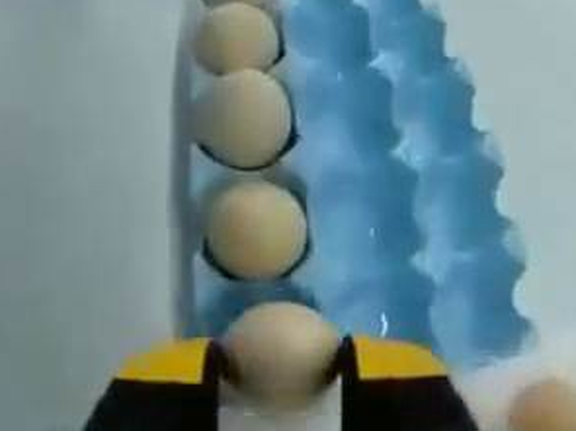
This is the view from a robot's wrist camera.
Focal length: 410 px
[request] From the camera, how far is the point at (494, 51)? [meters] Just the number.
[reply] 0.243
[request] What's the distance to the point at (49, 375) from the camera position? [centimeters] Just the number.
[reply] 16.2
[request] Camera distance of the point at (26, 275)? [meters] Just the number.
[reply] 0.175
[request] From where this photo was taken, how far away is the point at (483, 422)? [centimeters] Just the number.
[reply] 14.0
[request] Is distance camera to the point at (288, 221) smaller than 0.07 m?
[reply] No.
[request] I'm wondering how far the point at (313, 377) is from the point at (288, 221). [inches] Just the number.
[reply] 2.4
